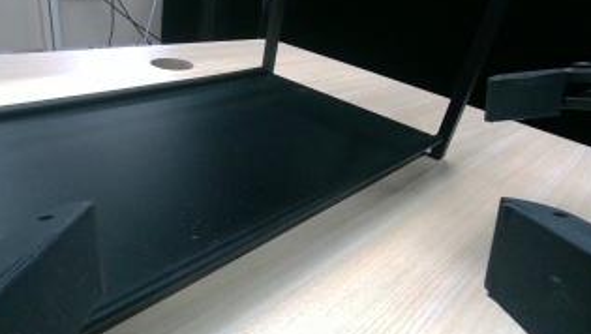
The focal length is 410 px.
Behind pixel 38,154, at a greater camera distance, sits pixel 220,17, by fifty-three inches.
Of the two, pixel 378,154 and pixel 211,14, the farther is pixel 211,14.
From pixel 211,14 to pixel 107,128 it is fifty-four inches.
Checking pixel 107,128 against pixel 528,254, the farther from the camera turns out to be pixel 107,128.
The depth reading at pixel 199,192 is nine inches.
